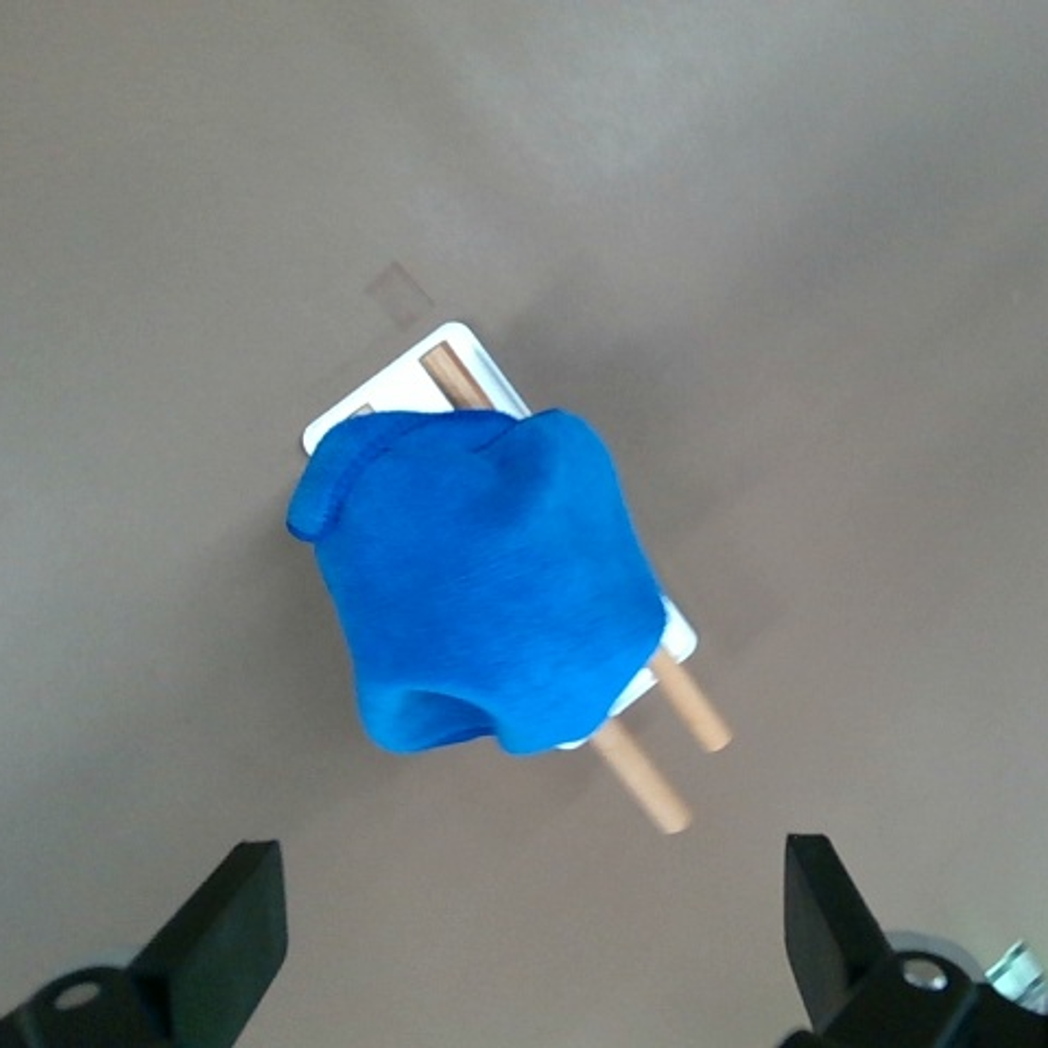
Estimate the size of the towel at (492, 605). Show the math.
Actual size ≈ 13.7 cm
Edges: (420, 413), (547, 750)
Size in pixels = √((547 - 420)² + (750 - 413)²) = 360 px
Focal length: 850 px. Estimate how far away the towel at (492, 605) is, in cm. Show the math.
Depth = focal length · actual size / size in pixels = 850 · 13.7 / 360 = 32.3 cm
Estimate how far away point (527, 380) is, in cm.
46.7
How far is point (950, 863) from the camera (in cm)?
61.3
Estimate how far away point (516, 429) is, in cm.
35.1
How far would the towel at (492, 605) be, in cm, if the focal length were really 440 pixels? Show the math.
Depth = focal length · actual size / size in pixels = 440 · 13.7 / 360 = 16.7 cm
